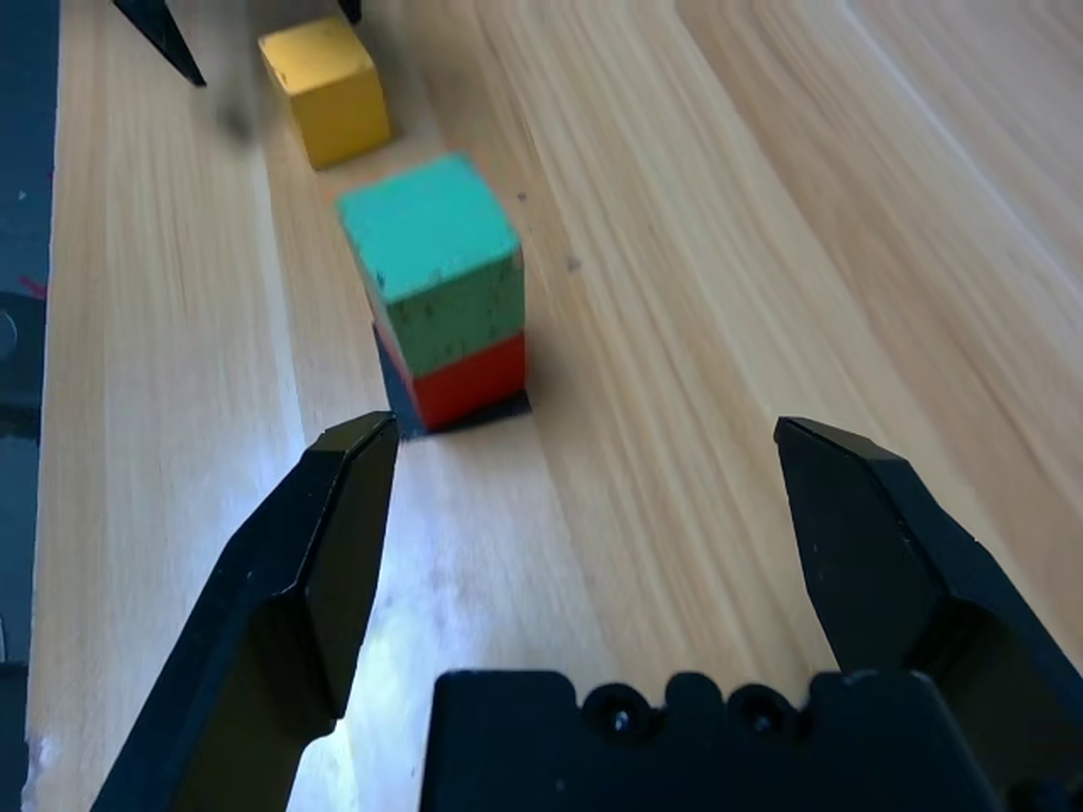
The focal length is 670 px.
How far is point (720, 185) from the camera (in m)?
0.290
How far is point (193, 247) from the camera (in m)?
0.282
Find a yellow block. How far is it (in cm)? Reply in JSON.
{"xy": [317, 60], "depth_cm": 28.5}
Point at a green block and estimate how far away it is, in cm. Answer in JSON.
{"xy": [434, 241], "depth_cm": 18.3}
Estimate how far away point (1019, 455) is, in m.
0.224
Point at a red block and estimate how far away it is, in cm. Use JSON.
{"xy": [486, 376], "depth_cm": 22.7}
